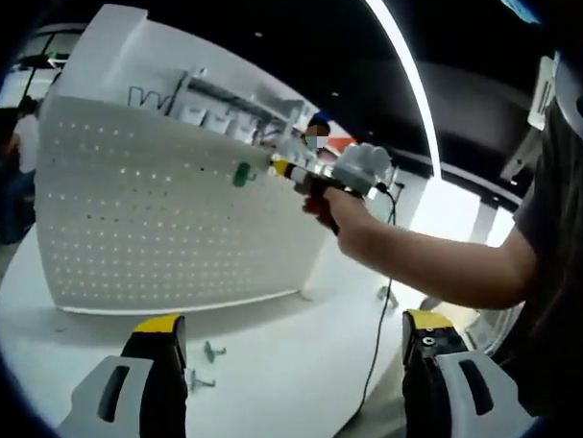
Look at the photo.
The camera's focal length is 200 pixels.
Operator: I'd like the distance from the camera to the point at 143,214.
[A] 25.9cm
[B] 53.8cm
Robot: A
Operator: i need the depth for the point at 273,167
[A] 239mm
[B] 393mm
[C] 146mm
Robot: B
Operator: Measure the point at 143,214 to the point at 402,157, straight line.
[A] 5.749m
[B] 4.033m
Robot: A
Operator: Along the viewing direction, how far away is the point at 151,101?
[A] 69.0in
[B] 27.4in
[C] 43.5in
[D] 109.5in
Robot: A
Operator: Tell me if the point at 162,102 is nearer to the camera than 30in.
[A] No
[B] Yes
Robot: A
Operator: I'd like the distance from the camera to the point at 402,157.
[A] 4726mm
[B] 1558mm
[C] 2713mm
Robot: A
